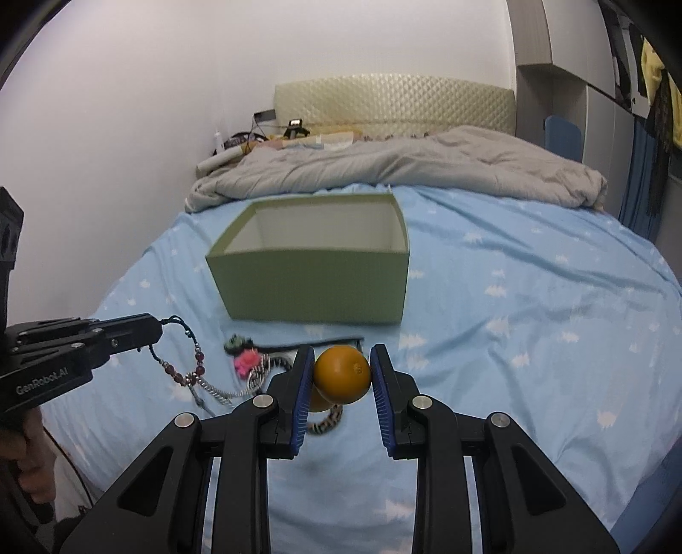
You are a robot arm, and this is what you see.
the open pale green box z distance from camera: 0.298 m.
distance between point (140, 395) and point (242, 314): 0.186 m.
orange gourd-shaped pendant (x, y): (341, 375)
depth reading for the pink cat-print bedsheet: No pink cat-print bedsheet visible.
